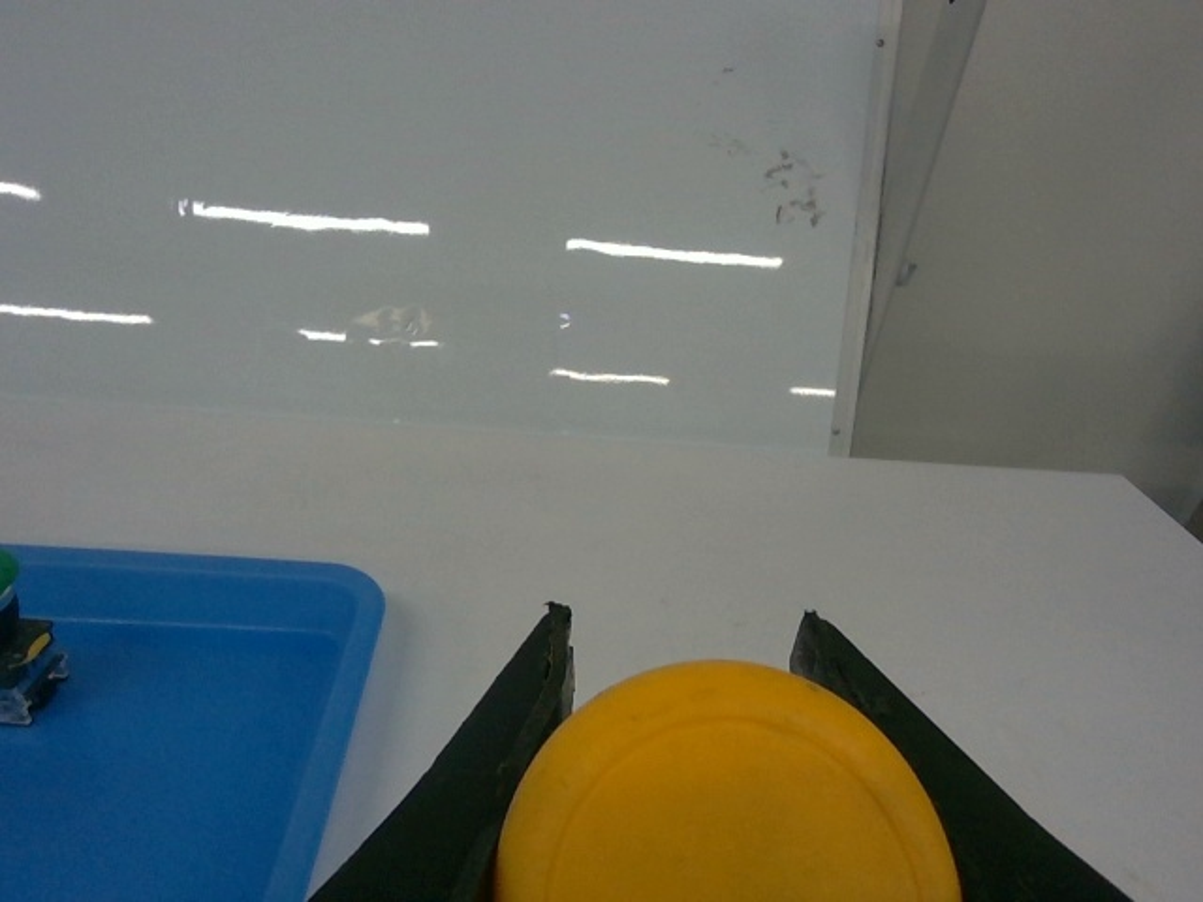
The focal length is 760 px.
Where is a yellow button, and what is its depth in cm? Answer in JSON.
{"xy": [711, 780], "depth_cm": 6.3}
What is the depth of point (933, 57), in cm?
54.6
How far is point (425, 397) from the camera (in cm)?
59.6
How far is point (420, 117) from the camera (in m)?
0.552
